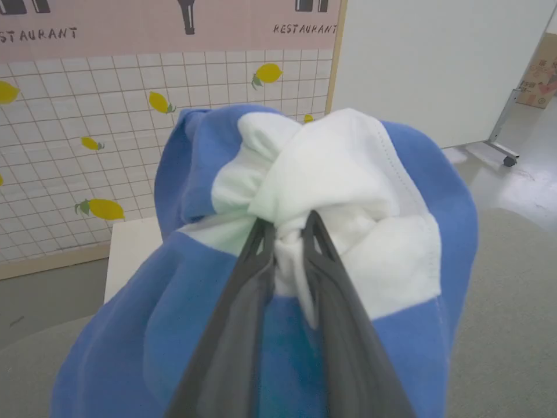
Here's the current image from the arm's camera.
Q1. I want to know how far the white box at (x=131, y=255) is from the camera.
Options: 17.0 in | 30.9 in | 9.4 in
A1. 30.9 in

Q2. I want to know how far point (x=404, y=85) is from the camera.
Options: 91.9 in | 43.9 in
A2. 43.9 in

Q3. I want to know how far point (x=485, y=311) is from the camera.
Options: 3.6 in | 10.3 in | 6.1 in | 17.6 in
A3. 17.6 in

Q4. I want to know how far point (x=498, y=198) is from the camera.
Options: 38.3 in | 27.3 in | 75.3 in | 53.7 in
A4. 53.7 in

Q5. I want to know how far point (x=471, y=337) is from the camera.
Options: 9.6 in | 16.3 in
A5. 16.3 in

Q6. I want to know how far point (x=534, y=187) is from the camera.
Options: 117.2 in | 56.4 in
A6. 56.4 in

